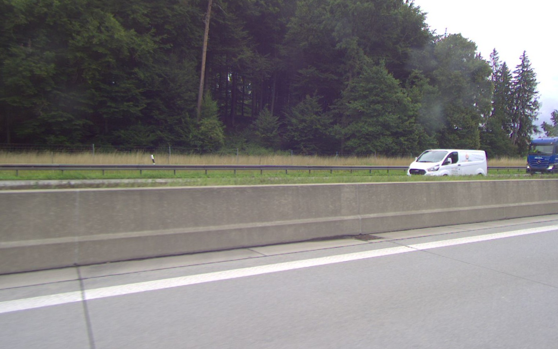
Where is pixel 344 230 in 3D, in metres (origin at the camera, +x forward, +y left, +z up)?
(7.56, -1.26, -1.05)

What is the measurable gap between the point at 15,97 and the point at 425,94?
48.9 metres

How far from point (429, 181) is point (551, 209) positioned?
17.1 ft

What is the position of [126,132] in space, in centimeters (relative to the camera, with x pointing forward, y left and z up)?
(4404, 1742, 464)

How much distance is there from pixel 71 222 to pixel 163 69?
43.0m

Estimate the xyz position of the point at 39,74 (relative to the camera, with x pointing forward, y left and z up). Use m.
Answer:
(36.17, 22.56, 9.02)

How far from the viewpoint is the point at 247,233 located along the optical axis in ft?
21.4

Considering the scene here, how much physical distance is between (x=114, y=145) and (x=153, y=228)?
43.2 meters

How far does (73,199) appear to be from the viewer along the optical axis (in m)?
5.28

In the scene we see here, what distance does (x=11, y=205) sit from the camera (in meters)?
4.92

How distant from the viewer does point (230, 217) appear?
21.0 feet

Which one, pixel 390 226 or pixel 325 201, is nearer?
pixel 325 201

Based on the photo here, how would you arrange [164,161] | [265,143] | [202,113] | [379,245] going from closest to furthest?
[379,245], [164,161], [202,113], [265,143]

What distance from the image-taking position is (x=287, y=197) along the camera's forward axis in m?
7.01

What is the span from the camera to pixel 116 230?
5.51 meters

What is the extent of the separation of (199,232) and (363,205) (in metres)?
3.47

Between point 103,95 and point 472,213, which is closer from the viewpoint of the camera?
point 472,213

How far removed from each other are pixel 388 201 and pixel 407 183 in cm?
68

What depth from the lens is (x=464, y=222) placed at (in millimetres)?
9088

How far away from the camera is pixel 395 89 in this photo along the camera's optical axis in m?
51.1

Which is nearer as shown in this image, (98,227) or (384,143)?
(98,227)

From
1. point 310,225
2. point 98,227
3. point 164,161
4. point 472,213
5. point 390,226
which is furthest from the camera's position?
point 164,161

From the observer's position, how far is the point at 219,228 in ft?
20.5
